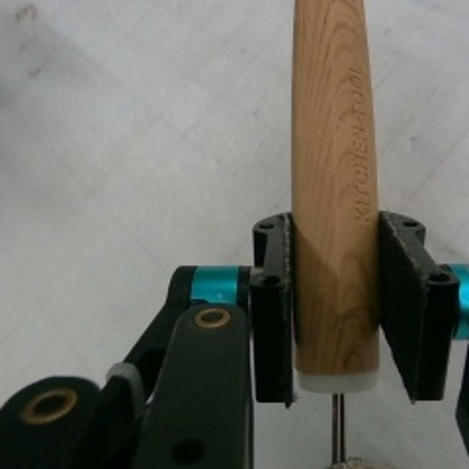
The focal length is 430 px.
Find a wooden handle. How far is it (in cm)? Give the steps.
Position in the image: (333, 127)
Edge pixels: (294, 188), (376, 186)
Apparent size = sqrt((376 - 294)^2 + (188 - 186)^2) = 82 px
True size ≈ 1.8 cm
Distance from the camera = focal length * true size / apparent size = 430 * 1.8 / 82 = 9.4 cm
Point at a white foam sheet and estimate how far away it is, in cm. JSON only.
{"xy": [85, 116], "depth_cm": 21.4}
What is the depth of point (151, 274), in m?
0.170
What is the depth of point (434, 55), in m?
0.164
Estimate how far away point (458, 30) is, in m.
0.164
